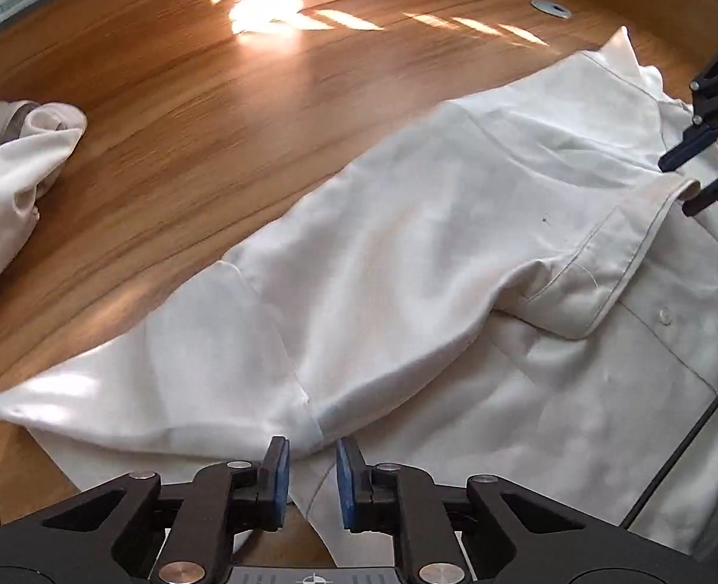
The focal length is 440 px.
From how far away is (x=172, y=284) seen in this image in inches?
9.59

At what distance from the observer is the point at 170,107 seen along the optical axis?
349 mm

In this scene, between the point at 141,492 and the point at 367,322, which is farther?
the point at 367,322

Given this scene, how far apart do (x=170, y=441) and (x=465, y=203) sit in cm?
20.3

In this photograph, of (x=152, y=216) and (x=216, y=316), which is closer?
(x=216, y=316)

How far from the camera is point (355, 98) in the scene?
34.3 centimetres

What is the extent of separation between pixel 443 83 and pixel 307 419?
31.6 cm

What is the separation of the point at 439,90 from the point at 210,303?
0.270m

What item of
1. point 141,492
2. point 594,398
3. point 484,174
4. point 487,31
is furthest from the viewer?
point 487,31

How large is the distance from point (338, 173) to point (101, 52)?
11.63 inches

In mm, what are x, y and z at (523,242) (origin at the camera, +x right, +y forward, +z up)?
(93, 241, 29)

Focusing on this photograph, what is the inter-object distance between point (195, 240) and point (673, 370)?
0.301 meters

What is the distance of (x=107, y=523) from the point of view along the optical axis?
61mm

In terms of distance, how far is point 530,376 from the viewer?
211 millimetres

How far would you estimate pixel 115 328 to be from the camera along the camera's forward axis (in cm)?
22.7

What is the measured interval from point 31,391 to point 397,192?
0.756ft

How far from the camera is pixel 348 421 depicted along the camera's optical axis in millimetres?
181

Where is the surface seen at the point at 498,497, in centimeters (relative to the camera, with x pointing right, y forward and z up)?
(3.0, 8.2, -4.1)

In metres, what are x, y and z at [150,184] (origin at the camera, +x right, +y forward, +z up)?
(-0.148, 0.292, 0.081)

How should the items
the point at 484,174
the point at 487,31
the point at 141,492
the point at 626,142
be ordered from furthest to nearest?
1. the point at 487,31
2. the point at 626,142
3. the point at 484,174
4. the point at 141,492

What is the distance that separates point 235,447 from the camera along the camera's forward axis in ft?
0.562

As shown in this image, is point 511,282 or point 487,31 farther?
point 487,31

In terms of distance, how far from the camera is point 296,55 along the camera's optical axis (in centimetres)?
39.1
